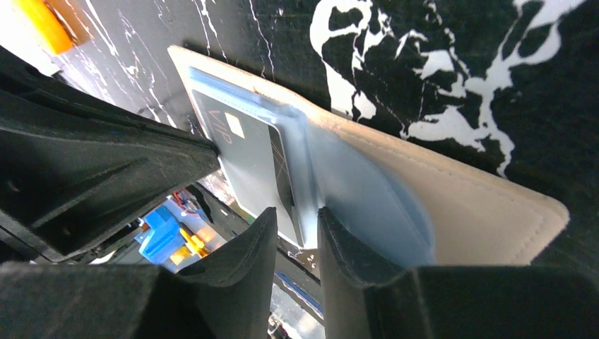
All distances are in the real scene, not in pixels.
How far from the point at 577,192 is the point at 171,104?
21.4 cm

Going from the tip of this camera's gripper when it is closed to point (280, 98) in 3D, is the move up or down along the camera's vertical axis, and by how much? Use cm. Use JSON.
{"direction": "up", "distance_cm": 4.5}

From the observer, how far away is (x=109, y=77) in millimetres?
282

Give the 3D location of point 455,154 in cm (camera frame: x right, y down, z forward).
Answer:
(4.0, -0.5, 7.8)

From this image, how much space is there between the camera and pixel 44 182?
0.406 feet

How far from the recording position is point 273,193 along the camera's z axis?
14.8cm

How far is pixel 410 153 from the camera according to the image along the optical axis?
0.085 m

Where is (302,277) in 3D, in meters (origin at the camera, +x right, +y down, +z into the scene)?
(0.003, 0.102, 0.298)

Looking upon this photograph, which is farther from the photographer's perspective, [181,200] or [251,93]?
[181,200]

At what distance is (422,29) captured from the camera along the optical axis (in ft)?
0.210

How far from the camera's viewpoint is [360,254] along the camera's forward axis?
86 millimetres

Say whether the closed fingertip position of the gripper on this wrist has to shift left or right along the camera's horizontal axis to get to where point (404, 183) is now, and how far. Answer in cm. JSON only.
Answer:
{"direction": "right", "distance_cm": 3.4}

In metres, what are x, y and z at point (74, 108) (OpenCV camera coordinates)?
(-0.092, -0.026, 0.124)

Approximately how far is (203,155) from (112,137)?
0.040 meters

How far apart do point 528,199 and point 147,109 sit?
0.279m

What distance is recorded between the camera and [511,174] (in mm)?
71

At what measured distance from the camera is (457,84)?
6.6cm

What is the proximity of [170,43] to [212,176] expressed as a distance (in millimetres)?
145

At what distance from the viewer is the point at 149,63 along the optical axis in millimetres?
188

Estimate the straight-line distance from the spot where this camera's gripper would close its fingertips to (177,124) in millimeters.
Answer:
135

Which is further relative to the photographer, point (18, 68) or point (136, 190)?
point (136, 190)

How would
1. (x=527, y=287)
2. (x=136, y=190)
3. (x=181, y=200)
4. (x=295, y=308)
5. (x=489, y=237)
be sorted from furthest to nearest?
(x=181, y=200), (x=295, y=308), (x=136, y=190), (x=489, y=237), (x=527, y=287)

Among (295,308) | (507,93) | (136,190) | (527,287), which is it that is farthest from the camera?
(295,308)

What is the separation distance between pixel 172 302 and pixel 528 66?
70 millimetres

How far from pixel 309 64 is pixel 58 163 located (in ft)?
0.353

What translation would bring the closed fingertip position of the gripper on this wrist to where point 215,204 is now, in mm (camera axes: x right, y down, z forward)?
(-95, 17, 203)

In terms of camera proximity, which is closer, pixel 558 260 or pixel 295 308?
pixel 558 260
